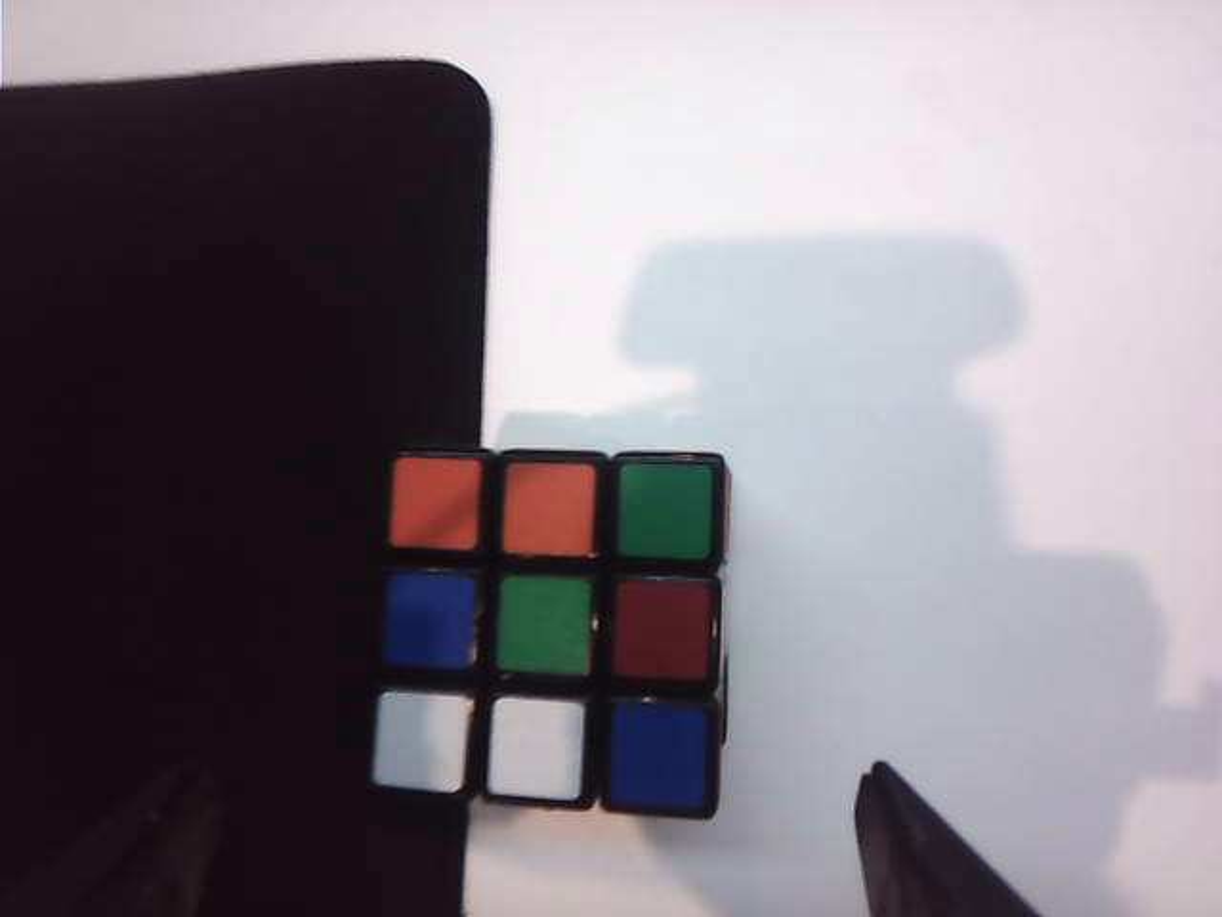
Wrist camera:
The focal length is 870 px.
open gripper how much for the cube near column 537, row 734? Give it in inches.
0.6
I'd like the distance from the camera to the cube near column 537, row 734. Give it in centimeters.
14.1
